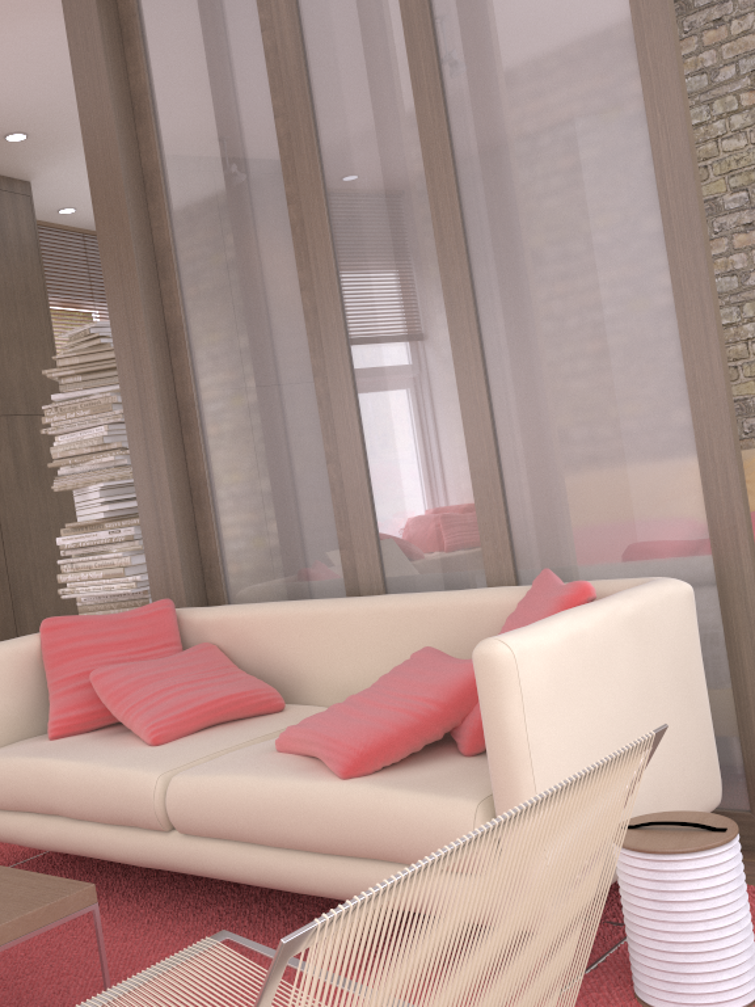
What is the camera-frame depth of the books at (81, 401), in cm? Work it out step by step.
Opposite edges: (42, 406), (121, 397)
Physical size across the line of sight: about 39.5 cm
Size in pixels = sqrt((121 - 42)^2 + (406 - 397)^2) = 80 px
Focal length: about 1160 px
Distance from the camera = focal length * physical size / size in pixels = 1160 * 39.5 / 80 = 572.8 cm
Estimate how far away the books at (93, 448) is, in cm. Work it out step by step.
Opposite edges: (50, 449), (127, 445)
Physical size across the line of sight: about 38.3 cm
Size in pixels = sqrt((127 - 50)^2 + (449 - 445)^2) = 77 px
Distance from the camera = focal length * physical size / size in pixels = 1160 * 38.3 / 77 = 577.0 cm
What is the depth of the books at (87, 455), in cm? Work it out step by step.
Opposite edges: (52, 461), (129, 451)
Physical size across the line of sight: about 38.5 cm
Size in pixels = sqrt((129 - 52)^2 + (461 - 451)^2) = 78 px
Distance from the camera = focal length * physical size / size in pixels = 1160 * 38.5 / 78 = 572.6 cm
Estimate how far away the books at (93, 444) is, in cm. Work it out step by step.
Opposite edges: (51, 452), (127, 439)
Physical size across the line of sight: about 38.5 cm
Size in pixels = sqrt((127 - 51)^2 + (452 - 439)^2) = 77 px
Distance from the camera = focal length * physical size / size in pixels = 1160 * 38.5 / 77 = 580.0 cm
